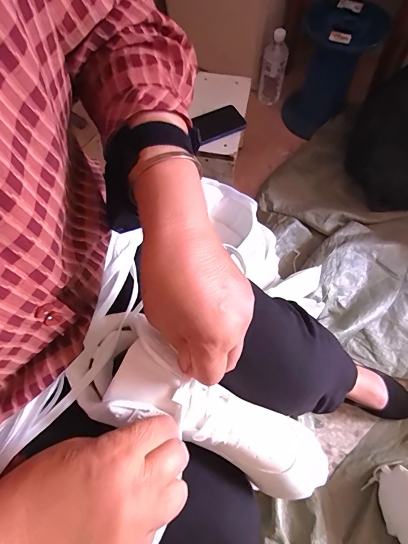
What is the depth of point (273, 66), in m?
0.962
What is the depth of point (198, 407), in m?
0.273
